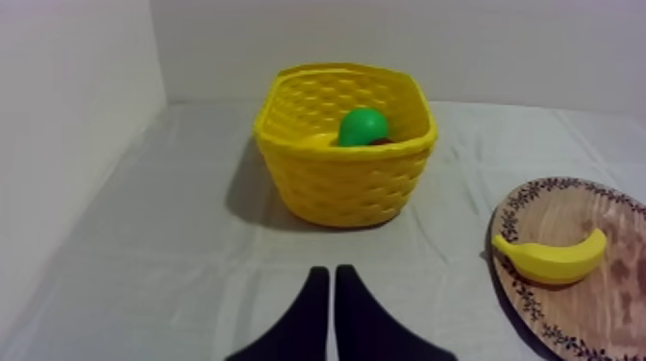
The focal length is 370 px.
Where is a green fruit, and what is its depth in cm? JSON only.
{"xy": [364, 123], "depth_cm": 46.9}
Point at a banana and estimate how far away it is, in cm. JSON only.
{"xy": [550, 265], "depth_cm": 29.6}
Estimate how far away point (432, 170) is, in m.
0.476
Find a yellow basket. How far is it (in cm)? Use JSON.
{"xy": [346, 184], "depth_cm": 35.5}
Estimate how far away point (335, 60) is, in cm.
64.2
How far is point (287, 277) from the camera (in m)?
0.349
